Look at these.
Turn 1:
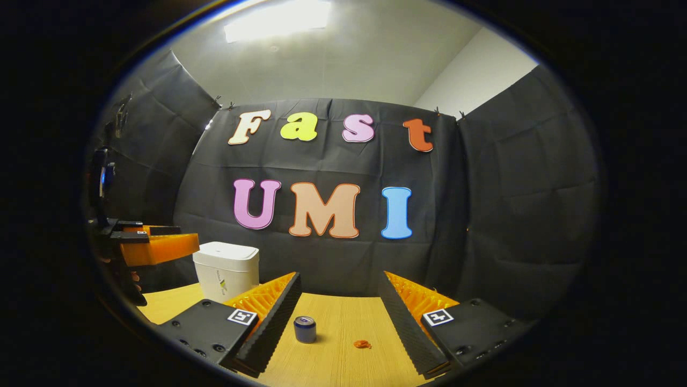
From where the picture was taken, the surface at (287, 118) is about 39.4 in away.
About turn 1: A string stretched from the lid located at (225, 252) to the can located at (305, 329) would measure 14.6 in.
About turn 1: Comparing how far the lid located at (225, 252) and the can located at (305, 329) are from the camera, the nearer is the can.
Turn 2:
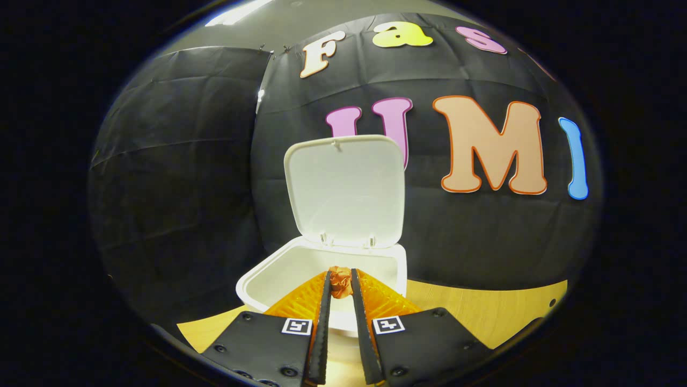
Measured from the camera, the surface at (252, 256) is 36.5 in away.
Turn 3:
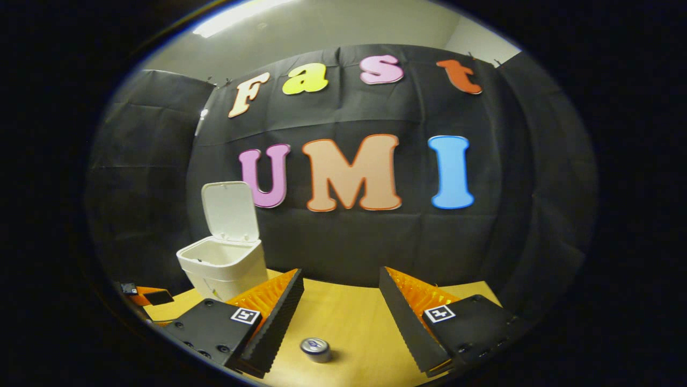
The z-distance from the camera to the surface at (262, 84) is 27.0 in.
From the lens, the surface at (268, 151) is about 28.5 in away.
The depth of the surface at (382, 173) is 24.6 in.
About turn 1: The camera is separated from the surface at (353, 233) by 35.0 in.
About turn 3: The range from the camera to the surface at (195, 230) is 32.0 in.
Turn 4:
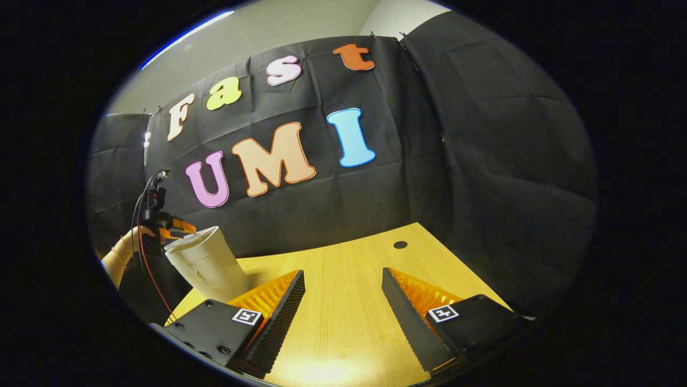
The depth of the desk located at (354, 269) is 23.4 in.
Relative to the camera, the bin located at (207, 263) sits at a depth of 16.4 in.
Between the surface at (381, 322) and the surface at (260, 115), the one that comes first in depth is the surface at (381, 322).
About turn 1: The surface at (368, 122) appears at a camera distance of 41.1 in.
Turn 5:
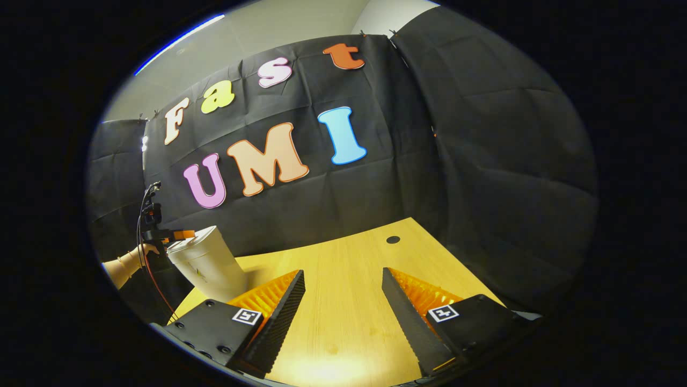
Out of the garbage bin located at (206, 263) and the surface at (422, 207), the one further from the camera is the surface at (422, 207).
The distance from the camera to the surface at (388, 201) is 33.9 in.
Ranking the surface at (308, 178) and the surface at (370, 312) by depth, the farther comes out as the surface at (308, 178).
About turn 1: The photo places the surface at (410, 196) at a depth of 36.6 in.
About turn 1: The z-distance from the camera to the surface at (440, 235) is 34.6 in.
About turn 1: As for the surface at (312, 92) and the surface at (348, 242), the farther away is the surface at (312, 92).
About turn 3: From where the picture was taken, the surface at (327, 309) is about 20.2 in away.
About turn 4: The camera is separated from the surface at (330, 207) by 32.7 in.
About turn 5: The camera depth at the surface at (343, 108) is 29.1 in.
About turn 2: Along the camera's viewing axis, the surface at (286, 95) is 25.9 in out.
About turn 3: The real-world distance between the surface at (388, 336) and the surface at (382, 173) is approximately 24.2 in.
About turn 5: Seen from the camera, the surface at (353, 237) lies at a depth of 32.3 in.
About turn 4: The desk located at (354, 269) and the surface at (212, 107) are 46.7 in apart.
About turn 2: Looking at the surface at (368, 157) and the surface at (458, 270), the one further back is the surface at (458, 270).
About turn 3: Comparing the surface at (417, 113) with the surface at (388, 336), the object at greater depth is the surface at (417, 113).
